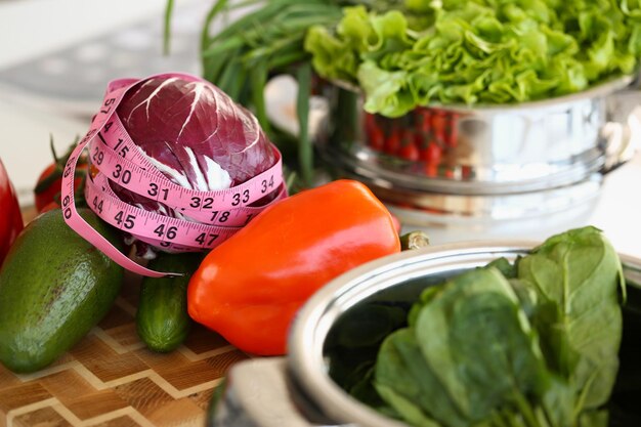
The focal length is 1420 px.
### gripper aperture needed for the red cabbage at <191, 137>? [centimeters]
9.9 centimeters

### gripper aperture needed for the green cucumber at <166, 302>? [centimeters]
2.8 centimeters

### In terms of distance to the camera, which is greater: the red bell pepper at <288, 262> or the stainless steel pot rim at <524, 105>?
the stainless steel pot rim

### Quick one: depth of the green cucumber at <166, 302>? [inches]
33.2 inches

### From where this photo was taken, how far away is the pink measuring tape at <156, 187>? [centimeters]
85.0 centimeters

